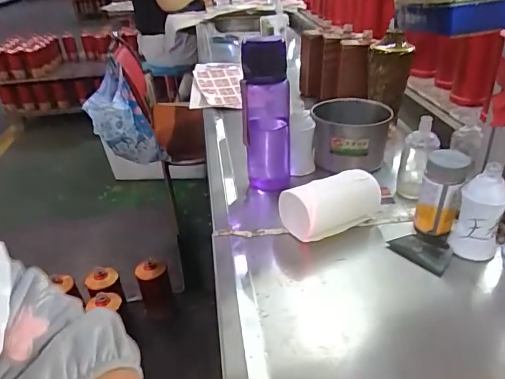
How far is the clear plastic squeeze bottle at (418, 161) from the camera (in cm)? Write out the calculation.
Edge pixels: (432, 117), (398, 195)
Actual size ≈ 13.3 cm
Size in pixels = √((432 − 398)² + (195 − 117)²) = 85 px
Focal length ≈ 440 px
Depth = focal length × actual size / size in pixels = 440 × 13.3 / 85 = 68.8 cm
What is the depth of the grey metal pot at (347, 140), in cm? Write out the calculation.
Edge pixels: (312, 116), (393, 116)
Actual size ≈ 14.5 cm
Size in pixels = 393 − 312 = 81 px
Depth = focal length × actual size / size in pixels = 440 × 14.5 / 81 = 78.8 cm
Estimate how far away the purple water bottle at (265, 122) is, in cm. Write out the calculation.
Edge pixels: (264, 36), (267, 192)
Actual size ≈ 24.2 cm
Size in pixels = √((267 − 264)² + (192 − 36)²) = 156 px
Depth = focal length × actual size / size in pixels = 440 × 24.2 / 156 = 68.3 cm
